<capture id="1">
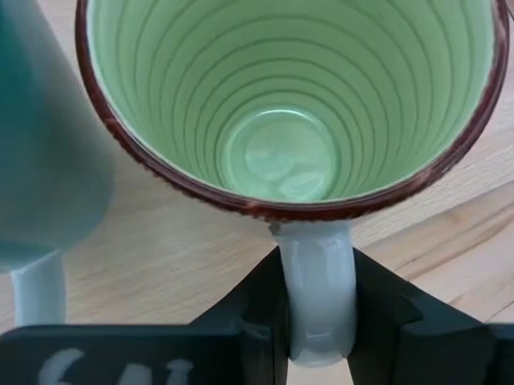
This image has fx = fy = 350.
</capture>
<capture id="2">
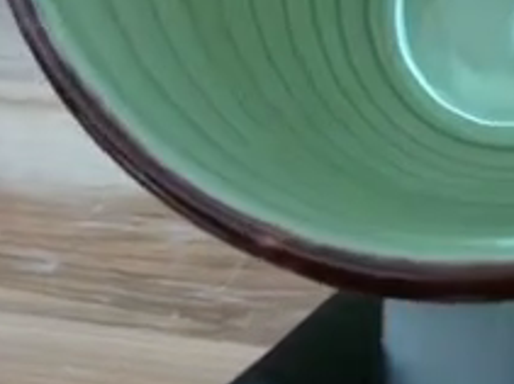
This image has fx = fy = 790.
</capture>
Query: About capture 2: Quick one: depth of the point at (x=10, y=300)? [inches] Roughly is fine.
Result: 8 in
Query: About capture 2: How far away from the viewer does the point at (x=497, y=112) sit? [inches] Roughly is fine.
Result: 5 in
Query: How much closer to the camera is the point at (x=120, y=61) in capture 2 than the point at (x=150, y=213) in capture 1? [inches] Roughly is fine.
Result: 3 in
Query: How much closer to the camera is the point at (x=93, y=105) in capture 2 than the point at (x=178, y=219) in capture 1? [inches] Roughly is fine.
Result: 4 in
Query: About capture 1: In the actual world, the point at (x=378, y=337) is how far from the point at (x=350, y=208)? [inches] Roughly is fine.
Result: 1 in
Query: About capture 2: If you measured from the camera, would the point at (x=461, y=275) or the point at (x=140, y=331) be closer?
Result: the point at (x=461, y=275)
